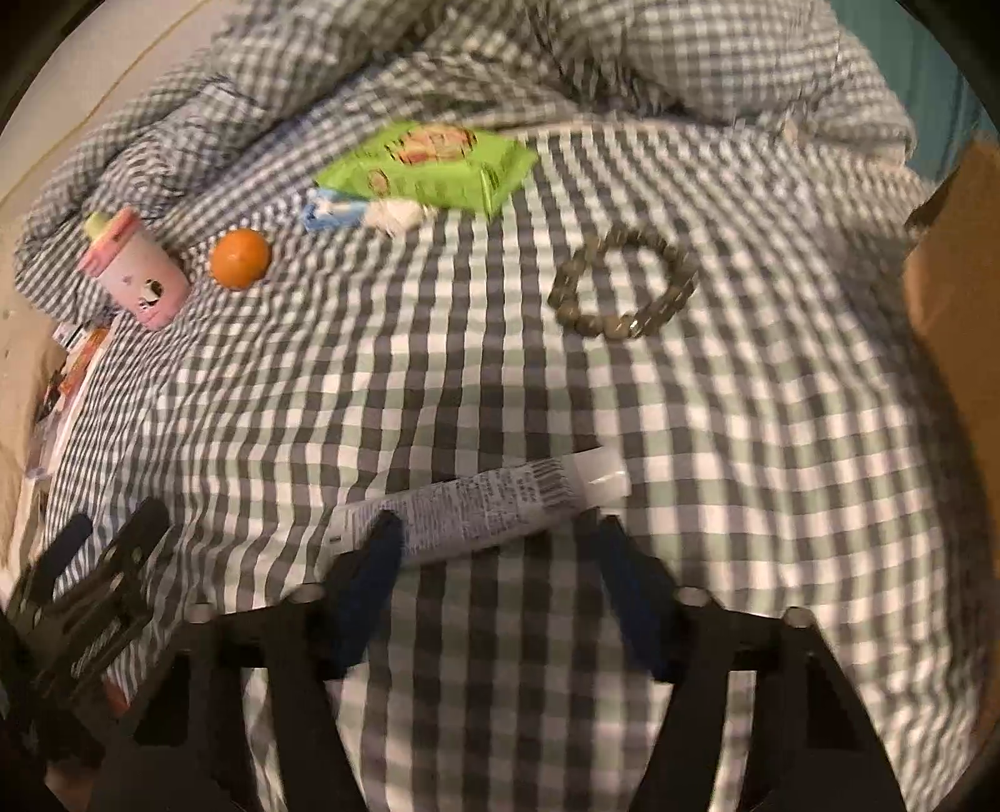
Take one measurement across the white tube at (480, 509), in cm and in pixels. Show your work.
Actual size ≈ 2.7 cm
Endpoints: (473, 476), (489, 546)
Size in pixels = √((489 − 473)² + (546 − 476)²) = 72 px
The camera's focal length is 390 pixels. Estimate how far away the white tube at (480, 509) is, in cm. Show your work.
Distance from the camera = focal length × actual size ÷ size in pixels = 390 × 2.7 ÷ 72 = 14.6 cm
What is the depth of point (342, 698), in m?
0.11
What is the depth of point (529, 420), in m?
0.15
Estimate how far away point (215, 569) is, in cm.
14.2
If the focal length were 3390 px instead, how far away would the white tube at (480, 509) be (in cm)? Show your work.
Distance from the camera = focal length × actual size ÷ size in pixels = 3390 × 2.7 ÷ 72 = 127.1 cm
